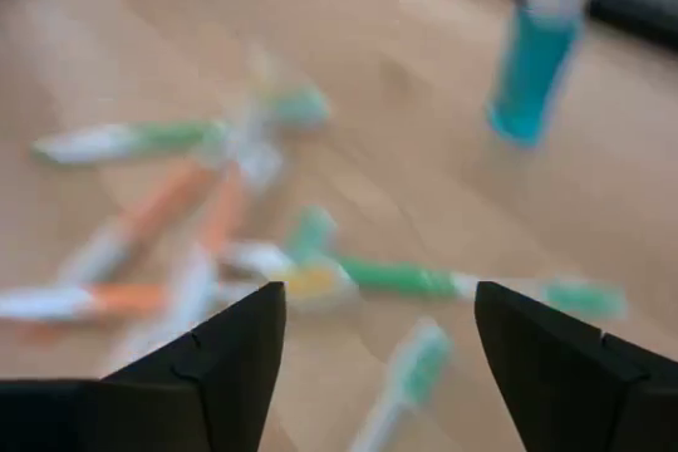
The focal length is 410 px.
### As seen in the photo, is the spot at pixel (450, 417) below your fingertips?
Yes.

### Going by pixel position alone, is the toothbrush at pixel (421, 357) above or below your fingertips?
The toothbrush at pixel (421, 357) appears below the fingertips in the camera image.

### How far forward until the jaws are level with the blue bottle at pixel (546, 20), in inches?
3.7 in forward.

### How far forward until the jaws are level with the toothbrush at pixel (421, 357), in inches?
1.2 in forward.

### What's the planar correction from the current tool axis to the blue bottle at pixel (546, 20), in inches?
The gripper should go 3.0 in right and 3.1 in up.

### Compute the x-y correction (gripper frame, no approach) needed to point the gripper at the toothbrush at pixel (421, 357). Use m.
The sideways and vertical offset from the gripper's axis to the toothbrush at pixel (421, 357) is 0.020 m right and 0.044 m down.

